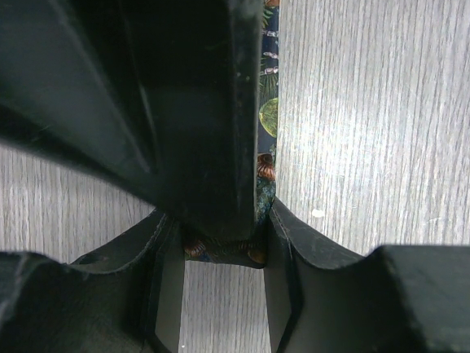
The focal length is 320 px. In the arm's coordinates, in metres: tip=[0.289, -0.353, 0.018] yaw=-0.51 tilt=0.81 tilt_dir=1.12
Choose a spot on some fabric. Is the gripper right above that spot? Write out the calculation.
Fabric: pixel (248, 253)
Where the gripper would land: (224, 196)
Gap right in the image ~ 0.011 m
Gap up in the image ~ -0.012 m
Image right, in the arm's axes = (cos(yaw), sin(yaw)) = (cos(-0.51), sin(-0.51)) = (0.873, -0.488)
Image up, in the arm's axes = (-sin(yaw), cos(yaw)) = (0.488, 0.873)
Move = gap right * image right + gap up * image up = 0.011 * (0.873, -0.488) + (-0.012) * (0.488, 0.873) = (0.004, -0.016) m
Target = tip + move = (0.289, -0.353) + (0.004, -0.016) = (0.293, -0.369) m
Length of the move = sqrt(0.004**2 + (-0.016)**2) = 0.016 m
Lined up (within 0.02 m)? 0.016 < 0.02, so yes
